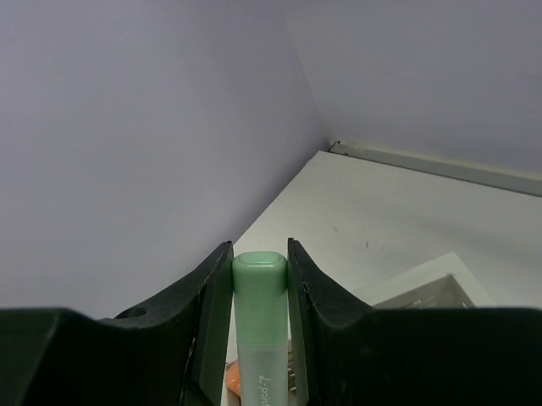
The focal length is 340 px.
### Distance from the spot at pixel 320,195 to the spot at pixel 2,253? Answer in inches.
roughly 15.5 in

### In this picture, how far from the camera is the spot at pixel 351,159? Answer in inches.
Estimated at 21.2 in.

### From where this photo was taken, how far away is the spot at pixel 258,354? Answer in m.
Maybe 0.150 m.

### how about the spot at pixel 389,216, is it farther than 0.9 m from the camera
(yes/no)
No

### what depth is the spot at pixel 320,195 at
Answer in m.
I'd say 0.506 m.

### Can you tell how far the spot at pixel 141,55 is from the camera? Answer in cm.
The spot at pixel 141,55 sits about 37.3 cm away.

